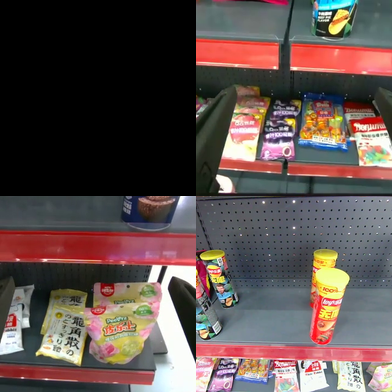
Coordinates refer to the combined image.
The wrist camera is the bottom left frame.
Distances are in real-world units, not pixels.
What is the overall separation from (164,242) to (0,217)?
223 mm

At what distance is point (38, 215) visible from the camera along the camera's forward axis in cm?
27.2

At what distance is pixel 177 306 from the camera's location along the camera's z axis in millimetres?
121

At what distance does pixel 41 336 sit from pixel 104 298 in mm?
260

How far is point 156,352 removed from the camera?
1.231 metres

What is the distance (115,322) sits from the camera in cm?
49.9

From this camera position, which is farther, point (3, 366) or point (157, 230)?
point (3, 366)

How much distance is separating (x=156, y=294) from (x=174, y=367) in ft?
2.762

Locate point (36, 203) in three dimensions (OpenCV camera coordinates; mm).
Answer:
(-97, -143, 306)

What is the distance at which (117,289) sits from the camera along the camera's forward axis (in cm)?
51.8

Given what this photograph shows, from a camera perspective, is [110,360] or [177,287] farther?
[110,360]

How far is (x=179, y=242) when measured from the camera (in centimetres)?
25.9

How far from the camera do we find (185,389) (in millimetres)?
1130

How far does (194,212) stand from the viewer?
28.9 centimetres

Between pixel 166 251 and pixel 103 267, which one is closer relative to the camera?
pixel 166 251

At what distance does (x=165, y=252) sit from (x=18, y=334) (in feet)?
1.653

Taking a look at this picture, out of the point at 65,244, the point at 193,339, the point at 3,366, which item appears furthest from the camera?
the point at 3,366

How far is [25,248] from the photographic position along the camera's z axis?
24.7 centimetres

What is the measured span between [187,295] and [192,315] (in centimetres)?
1.2

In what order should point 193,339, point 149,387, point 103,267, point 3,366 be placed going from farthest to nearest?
point 149,387 → point 103,267 → point 3,366 → point 193,339

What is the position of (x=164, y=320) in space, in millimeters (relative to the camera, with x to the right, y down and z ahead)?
(434, 174, 1397)

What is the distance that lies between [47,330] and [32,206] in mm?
411

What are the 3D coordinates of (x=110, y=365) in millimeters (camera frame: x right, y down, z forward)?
(33, 205, 589)
